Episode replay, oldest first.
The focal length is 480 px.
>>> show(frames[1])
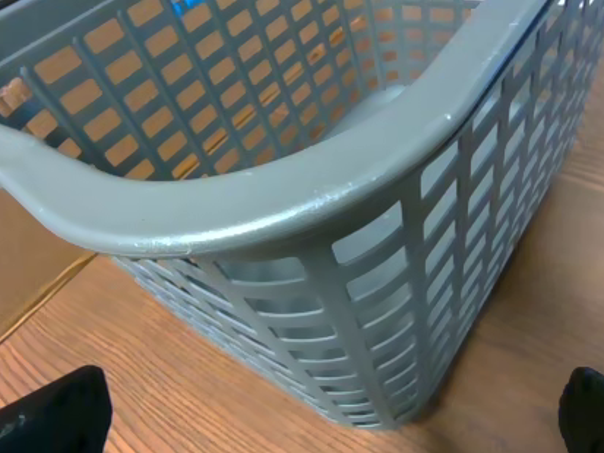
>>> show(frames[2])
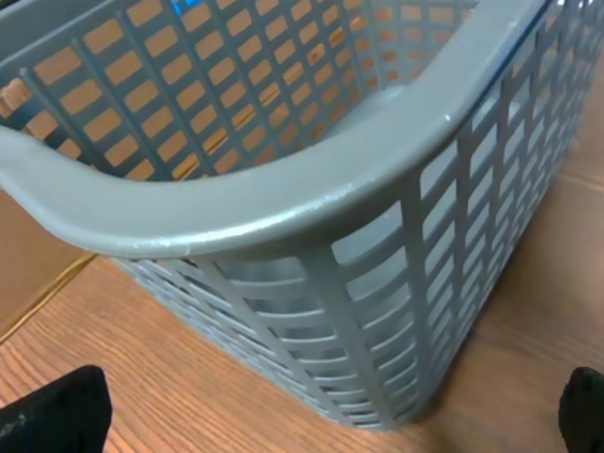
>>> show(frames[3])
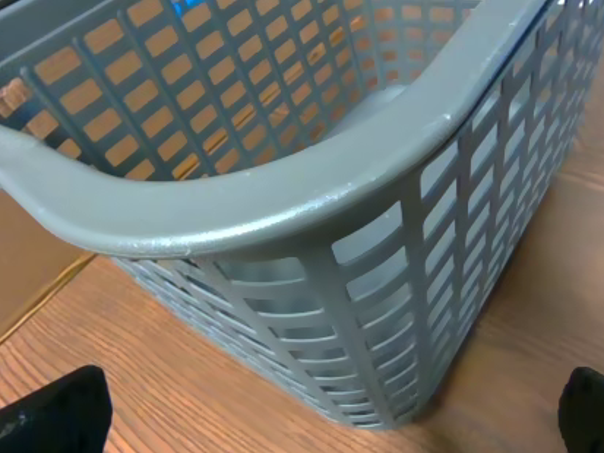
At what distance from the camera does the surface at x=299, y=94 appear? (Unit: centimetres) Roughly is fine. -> 49cm.
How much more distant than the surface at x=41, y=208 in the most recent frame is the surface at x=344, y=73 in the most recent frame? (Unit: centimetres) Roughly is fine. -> 40cm.
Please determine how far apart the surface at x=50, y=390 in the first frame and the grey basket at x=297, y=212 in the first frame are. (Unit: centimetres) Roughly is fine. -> 5cm.
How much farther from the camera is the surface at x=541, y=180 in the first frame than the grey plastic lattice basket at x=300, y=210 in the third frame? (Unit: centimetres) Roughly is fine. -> 23cm.
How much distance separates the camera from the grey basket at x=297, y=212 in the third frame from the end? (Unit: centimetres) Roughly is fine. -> 10cm.
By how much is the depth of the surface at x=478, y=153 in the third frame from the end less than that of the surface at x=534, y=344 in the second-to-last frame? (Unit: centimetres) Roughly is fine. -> 14cm.
